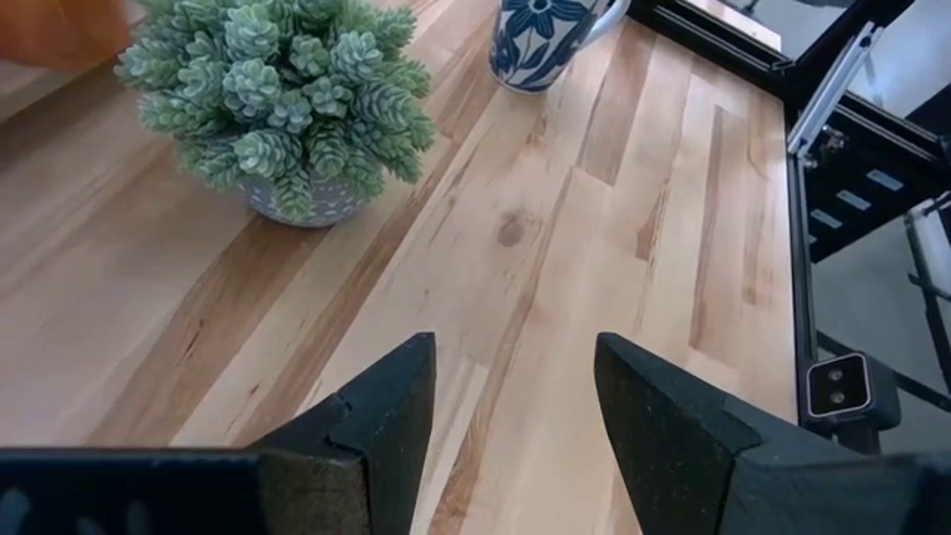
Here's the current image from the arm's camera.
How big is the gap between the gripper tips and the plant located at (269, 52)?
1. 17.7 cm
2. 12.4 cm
1.
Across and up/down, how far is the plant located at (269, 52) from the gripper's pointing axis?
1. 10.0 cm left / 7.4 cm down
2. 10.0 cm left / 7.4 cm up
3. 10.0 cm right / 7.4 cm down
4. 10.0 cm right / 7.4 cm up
2.
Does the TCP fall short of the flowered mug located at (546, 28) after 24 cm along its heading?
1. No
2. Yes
2.
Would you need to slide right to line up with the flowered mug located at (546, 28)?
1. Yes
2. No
1.
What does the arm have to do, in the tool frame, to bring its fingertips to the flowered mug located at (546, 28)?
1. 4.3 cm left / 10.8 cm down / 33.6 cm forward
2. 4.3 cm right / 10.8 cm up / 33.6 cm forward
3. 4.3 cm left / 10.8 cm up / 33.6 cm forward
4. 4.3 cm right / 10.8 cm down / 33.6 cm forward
2.
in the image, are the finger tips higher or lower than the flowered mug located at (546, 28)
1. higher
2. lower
2.
